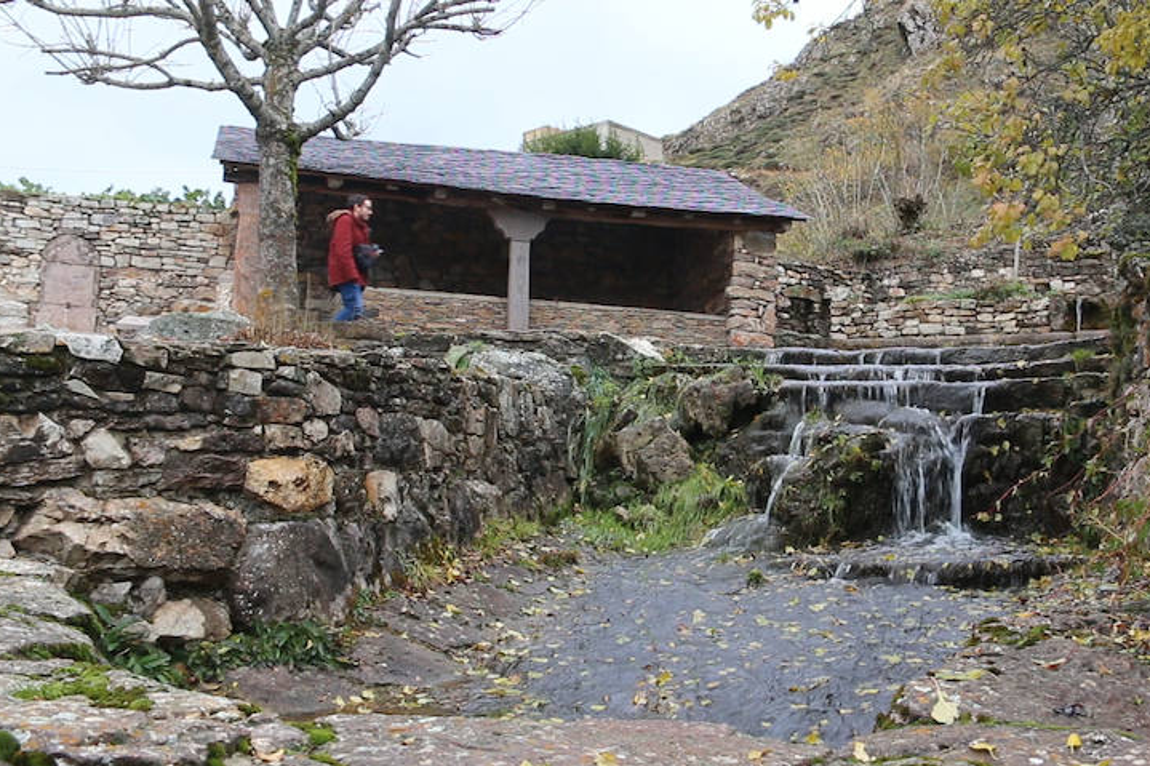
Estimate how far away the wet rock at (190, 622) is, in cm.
395.3
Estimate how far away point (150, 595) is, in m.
3.891
